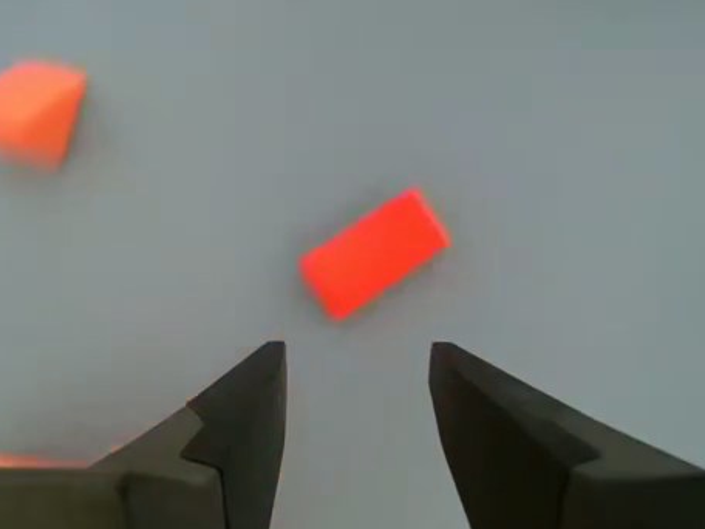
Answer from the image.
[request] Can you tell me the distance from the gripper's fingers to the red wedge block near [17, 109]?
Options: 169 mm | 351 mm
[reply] 169 mm
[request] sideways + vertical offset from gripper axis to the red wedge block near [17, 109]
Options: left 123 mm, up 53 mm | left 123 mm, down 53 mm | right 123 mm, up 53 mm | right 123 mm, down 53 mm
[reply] left 123 mm, up 53 mm
